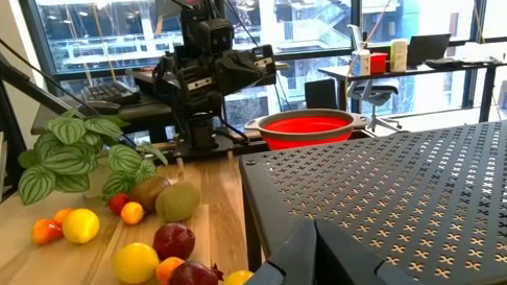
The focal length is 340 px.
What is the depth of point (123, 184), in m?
0.566
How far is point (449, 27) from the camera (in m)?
3.791
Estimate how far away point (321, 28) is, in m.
3.537
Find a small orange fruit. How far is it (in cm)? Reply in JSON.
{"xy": [131, 210], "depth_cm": 50.6}
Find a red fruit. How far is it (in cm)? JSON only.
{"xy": [173, 243], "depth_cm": 39.7}
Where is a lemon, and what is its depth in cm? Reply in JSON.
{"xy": [81, 223], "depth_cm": 45.8}
